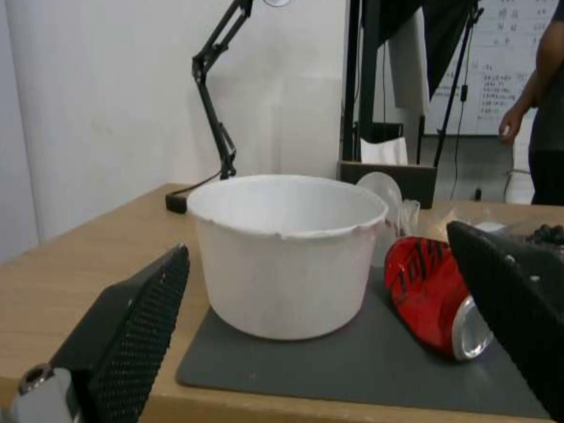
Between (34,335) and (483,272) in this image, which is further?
(34,335)

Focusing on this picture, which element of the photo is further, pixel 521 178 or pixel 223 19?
pixel 521 178

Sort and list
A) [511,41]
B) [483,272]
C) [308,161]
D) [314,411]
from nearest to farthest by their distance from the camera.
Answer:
1. [483,272]
2. [314,411]
3. [308,161]
4. [511,41]

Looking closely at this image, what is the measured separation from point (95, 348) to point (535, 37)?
3102mm

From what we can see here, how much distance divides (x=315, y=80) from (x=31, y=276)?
24.14 inches

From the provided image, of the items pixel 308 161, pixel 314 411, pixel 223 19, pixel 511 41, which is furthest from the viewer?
pixel 511 41

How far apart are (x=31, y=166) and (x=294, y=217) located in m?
0.90

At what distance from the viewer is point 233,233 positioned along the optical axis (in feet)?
0.87

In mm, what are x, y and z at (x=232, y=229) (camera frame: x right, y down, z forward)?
(-42, 12, 266)

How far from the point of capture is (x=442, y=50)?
49.89 inches

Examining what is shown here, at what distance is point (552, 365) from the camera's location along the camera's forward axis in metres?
0.07

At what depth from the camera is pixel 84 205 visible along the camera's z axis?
3.084 feet

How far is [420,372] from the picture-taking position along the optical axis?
26.2 cm

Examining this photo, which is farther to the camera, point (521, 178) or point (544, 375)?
point (521, 178)

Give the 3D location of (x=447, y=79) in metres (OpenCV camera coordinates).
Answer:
(1.279, -0.761, 2.385)

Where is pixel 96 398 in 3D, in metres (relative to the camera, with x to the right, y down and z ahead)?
(-0.040, 0.030, 0.067)

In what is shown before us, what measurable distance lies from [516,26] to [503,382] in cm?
280.9

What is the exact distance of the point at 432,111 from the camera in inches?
95.91

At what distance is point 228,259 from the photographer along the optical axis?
0.28 meters

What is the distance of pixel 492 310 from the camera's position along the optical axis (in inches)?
3.58

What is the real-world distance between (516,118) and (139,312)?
1.60 m

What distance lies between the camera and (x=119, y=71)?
863mm

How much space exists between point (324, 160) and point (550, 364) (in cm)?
74.4
